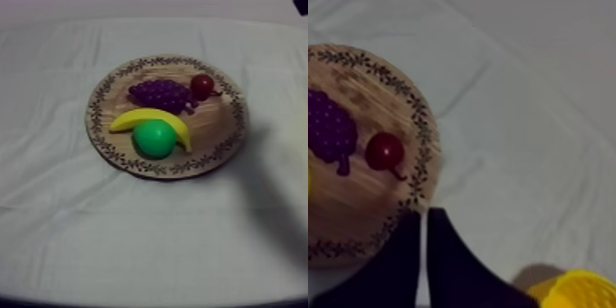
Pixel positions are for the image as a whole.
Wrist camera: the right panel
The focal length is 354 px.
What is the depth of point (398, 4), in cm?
55.1
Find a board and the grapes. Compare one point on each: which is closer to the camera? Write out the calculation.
Board: at (395, 103), depth ≈ 48.2 cm
Grapes: at (327, 125), depth ≈ 41.0 cm
Compare the depths: 41.0 < 48.2
Answer: grapes
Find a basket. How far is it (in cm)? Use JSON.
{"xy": [580, 290], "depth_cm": 41.1}
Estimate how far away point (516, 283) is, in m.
0.435
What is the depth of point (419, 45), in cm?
53.0
